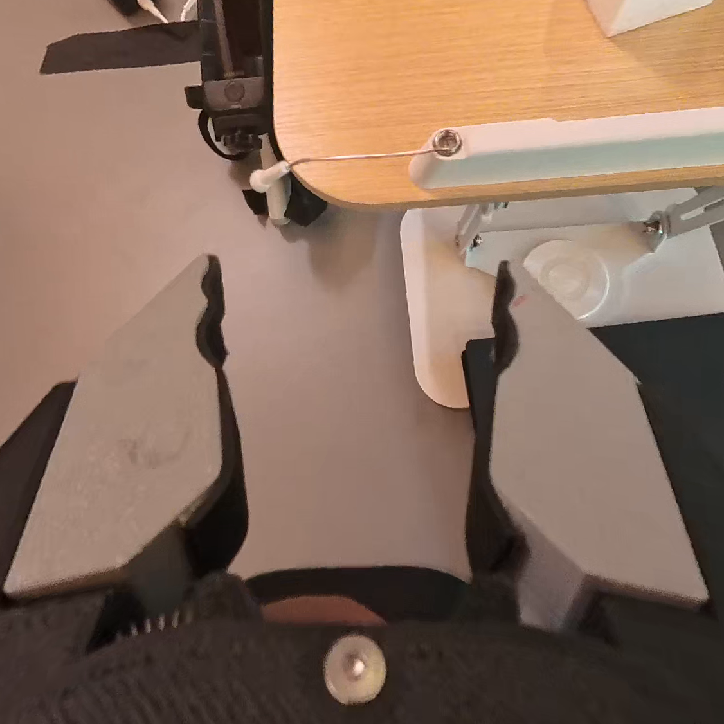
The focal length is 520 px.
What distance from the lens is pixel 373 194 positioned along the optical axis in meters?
0.221

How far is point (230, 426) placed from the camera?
0.275 feet

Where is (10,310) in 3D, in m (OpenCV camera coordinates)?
(-0.291, -0.047, 0.424)

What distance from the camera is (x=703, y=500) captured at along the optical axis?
7.3 centimetres

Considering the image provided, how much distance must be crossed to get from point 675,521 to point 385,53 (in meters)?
0.234

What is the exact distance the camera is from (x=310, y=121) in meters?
0.229

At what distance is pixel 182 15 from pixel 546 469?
0.558 metres

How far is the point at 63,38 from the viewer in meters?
0.484

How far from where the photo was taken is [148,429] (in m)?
0.082

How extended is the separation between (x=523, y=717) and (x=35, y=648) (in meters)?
0.050

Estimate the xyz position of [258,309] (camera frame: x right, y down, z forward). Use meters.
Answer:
(-0.082, -0.045, 0.403)

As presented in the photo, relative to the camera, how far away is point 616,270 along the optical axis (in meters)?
0.373

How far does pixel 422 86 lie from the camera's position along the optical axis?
8.89 inches

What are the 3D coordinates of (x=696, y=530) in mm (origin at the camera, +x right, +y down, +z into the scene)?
(43, 21, 69)

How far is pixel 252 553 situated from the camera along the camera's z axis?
0.366 m
